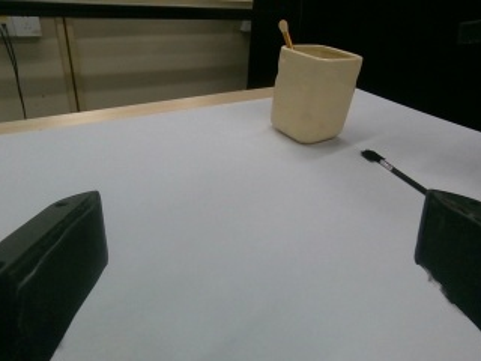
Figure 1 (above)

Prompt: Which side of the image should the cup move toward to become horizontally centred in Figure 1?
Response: left

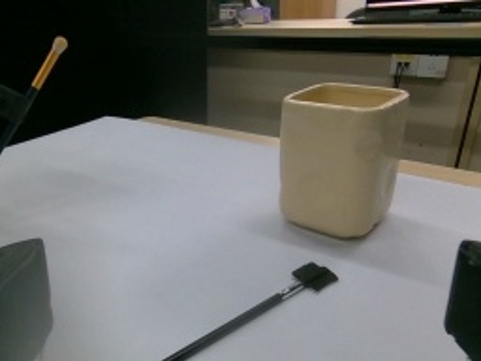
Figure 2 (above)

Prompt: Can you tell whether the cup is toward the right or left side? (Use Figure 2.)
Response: right

